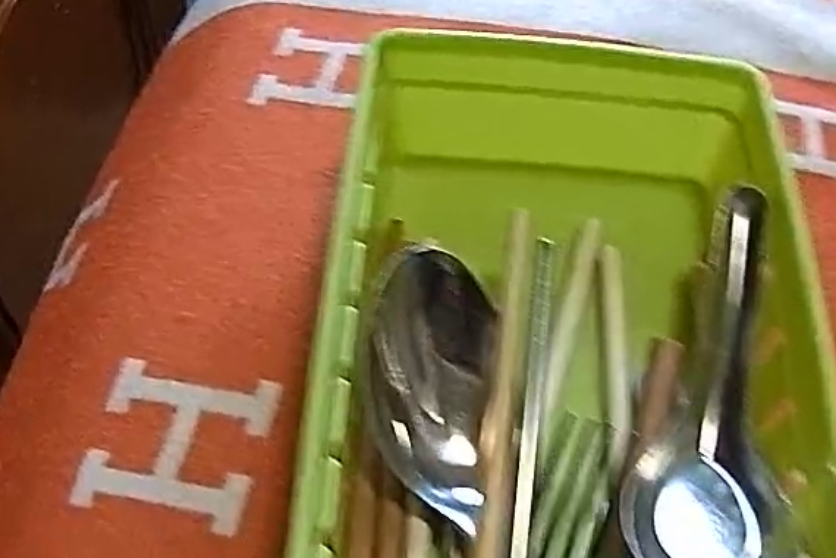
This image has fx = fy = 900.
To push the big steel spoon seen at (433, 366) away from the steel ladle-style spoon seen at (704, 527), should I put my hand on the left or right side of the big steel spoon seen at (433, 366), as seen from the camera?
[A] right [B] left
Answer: [A] right
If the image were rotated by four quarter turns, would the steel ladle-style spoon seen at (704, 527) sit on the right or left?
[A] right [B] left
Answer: [A] right
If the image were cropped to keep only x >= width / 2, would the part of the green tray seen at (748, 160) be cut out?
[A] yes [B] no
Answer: [B] no
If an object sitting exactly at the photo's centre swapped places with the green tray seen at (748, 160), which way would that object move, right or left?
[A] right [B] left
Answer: [A] right
